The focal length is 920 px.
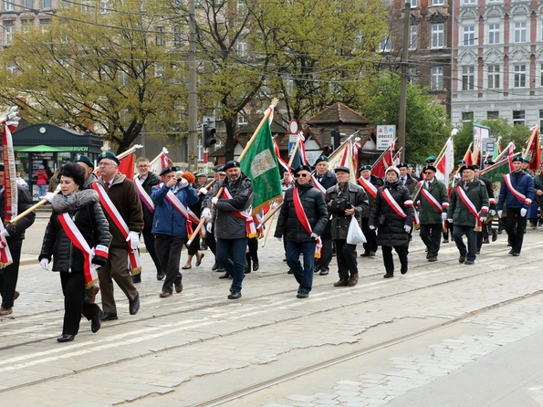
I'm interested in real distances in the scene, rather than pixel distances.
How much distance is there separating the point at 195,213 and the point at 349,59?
1250 inches

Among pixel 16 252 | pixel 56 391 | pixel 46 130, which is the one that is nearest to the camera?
pixel 56 391

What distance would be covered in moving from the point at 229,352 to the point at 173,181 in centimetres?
417

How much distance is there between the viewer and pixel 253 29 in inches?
1790

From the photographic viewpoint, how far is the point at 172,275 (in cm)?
1187

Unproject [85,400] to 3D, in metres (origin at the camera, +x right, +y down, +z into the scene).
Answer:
(-1.28, 1.36, 6.33)

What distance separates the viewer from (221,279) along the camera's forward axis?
14027mm

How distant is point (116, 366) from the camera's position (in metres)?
7.51

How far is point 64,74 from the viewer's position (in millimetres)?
44405

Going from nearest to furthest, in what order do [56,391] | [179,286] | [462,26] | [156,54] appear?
[56,391], [179,286], [156,54], [462,26]

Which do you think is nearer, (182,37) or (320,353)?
(320,353)

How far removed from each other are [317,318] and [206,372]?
2959 mm

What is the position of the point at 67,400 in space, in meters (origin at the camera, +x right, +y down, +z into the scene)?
(-1.40, 1.36, 6.33)

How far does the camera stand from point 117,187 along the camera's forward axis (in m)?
10.0

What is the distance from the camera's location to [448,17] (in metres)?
73.5

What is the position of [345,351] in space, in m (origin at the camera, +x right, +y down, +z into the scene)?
(0.66, 1.32, 8.20)

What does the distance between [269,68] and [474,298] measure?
34245mm

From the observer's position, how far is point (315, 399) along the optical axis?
6.40m

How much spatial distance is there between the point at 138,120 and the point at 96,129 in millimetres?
8391

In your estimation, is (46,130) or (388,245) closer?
(388,245)

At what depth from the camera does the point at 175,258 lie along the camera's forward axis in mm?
11797

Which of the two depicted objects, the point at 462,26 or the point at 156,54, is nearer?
the point at 156,54

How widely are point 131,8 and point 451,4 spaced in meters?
36.3
